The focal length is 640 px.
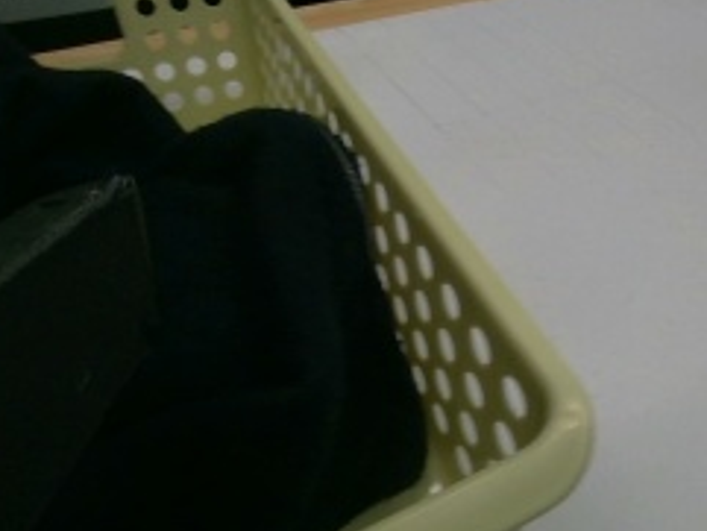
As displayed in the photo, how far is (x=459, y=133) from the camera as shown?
0.331 metres

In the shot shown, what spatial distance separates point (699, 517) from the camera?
0.569 feet

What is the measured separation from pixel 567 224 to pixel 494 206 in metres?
0.034

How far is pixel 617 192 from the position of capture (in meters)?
0.285

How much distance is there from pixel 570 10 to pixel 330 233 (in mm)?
378

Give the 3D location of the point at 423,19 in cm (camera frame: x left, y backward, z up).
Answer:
(-5.1, -44.9, 17.8)

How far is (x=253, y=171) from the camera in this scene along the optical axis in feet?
0.525

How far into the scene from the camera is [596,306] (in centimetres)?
23.4

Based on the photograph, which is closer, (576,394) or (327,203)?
(576,394)

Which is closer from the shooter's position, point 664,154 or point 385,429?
point 385,429

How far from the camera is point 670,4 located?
45.1cm

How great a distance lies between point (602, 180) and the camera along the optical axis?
29.2 centimetres

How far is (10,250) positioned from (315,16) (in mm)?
461

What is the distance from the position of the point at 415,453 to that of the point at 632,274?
0.398ft

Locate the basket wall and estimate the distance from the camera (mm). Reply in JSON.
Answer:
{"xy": [464, 327], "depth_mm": 150}

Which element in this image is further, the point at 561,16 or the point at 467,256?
the point at 561,16

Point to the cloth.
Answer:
(259, 327)

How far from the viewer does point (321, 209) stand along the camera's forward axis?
163 millimetres

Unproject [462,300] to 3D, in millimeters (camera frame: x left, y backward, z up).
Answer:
(-26, -147, -8)
